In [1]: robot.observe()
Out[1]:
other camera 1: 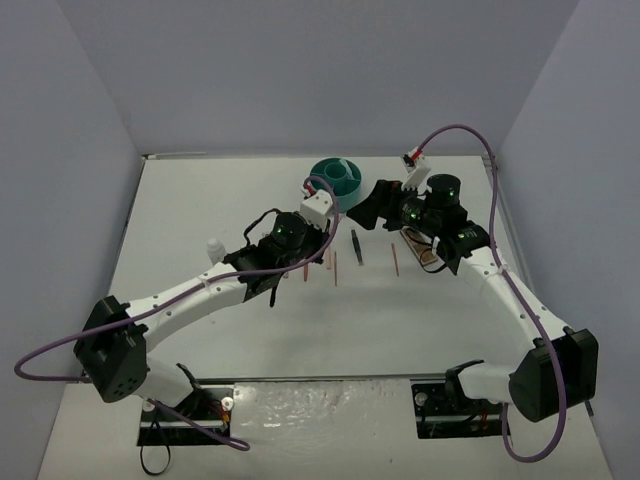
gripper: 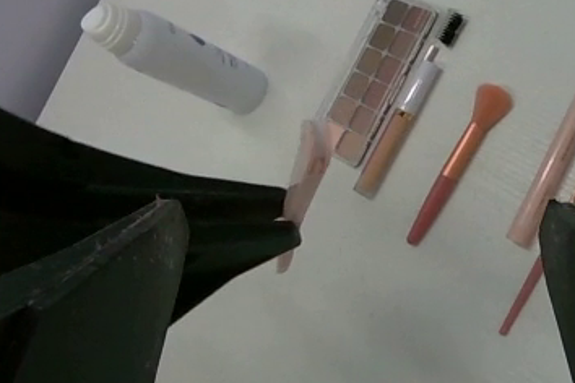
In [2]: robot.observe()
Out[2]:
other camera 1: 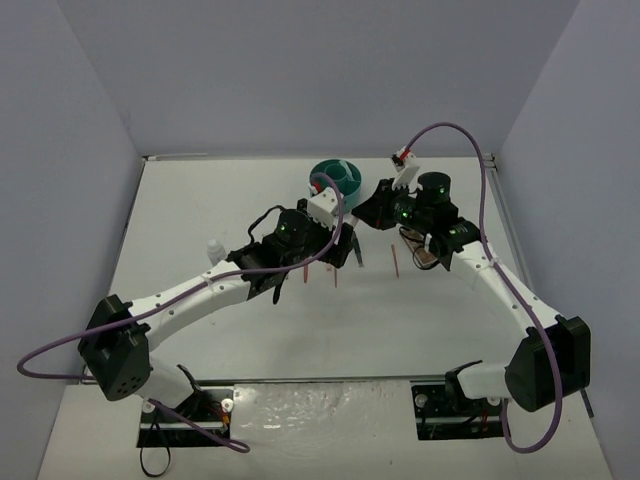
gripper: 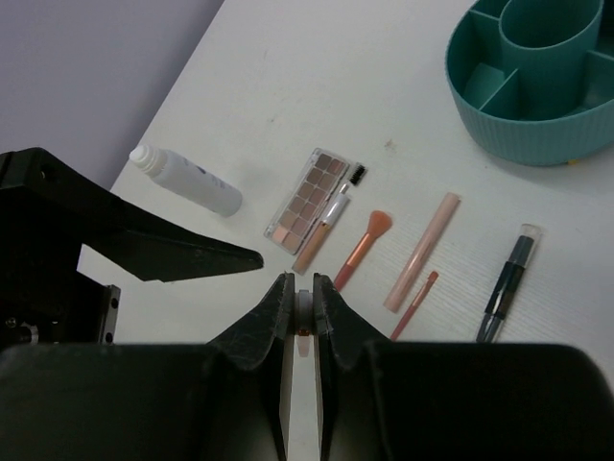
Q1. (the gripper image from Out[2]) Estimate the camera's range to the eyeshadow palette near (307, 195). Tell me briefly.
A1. Maybe 18 inches.

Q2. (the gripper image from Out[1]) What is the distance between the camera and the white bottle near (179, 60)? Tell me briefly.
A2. Depth: 19 inches.

